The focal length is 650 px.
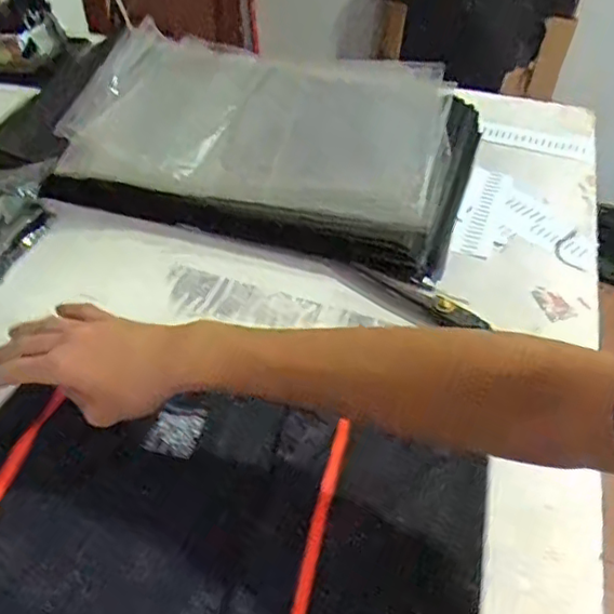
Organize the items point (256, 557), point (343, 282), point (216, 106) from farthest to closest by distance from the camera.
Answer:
point (216, 106)
point (343, 282)
point (256, 557)

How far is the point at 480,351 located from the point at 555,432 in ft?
0.19

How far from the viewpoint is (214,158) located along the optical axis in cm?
65.7

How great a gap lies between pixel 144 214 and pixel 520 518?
44.0cm

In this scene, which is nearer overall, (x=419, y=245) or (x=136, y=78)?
(x=419, y=245)

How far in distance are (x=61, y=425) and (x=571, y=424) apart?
36.2cm

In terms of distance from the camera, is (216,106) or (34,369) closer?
(34,369)

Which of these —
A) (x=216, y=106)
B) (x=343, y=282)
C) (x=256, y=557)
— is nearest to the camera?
(x=256, y=557)

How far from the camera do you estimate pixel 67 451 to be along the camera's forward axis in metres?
0.48

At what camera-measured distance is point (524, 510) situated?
1.471ft

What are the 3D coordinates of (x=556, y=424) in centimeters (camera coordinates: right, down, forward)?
(12.6, 5.9, 33.0)

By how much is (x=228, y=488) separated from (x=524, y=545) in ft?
0.68

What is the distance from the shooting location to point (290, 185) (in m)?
0.65

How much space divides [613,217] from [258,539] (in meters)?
1.70

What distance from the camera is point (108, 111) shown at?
2.218 feet

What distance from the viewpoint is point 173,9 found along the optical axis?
5.299ft

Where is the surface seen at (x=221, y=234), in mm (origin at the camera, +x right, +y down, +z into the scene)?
(-84, -71, 637)

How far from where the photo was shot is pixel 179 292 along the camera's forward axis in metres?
0.61

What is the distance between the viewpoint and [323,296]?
59.2 centimetres

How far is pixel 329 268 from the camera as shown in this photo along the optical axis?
608 millimetres

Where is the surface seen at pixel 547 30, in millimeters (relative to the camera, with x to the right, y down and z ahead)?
(618, -709, 1673)

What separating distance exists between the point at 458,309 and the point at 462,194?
0.627 feet

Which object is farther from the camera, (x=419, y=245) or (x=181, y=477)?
(x=419, y=245)
